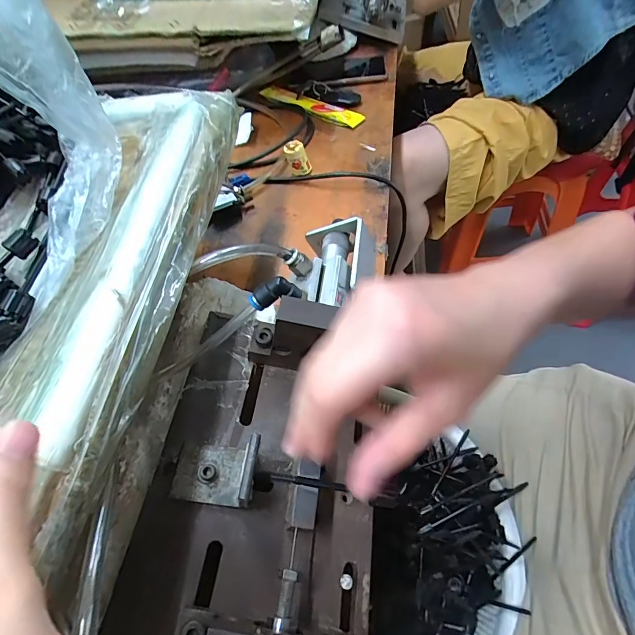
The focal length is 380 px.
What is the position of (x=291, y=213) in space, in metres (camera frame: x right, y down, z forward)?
(-0.032, -0.128, 0.470)

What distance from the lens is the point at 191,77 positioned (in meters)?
0.622

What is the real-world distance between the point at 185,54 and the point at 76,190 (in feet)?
1.424

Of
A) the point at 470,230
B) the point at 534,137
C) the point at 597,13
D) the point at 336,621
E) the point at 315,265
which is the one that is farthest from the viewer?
the point at 470,230

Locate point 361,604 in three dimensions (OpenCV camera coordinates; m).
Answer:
(0.027, 0.173, 0.230)

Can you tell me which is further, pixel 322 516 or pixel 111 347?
pixel 322 516

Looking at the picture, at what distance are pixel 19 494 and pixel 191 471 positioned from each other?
0.464 ft

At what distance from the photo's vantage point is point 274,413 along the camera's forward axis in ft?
0.926

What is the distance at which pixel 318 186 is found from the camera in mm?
492

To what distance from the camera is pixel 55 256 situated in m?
0.238

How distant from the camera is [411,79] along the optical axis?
94.7cm

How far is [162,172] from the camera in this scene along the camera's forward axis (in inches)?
11.00

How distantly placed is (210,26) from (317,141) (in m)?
0.218

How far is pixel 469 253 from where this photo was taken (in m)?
1.105

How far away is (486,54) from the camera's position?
700 mm

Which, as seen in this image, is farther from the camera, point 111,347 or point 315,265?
point 315,265

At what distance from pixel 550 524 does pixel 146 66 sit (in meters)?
0.822

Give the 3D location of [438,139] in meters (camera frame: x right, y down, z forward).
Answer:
(0.211, -0.310, 0.663)

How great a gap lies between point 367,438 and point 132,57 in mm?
687

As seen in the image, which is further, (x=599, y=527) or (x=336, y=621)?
(x=599, y=527)

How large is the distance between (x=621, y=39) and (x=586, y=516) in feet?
2.380

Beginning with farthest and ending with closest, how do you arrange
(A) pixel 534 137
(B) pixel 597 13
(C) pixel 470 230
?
(C) pixel 470 230 → (A) pixel 534 137 → (B) pixel 597 13

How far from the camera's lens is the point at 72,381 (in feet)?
0.592
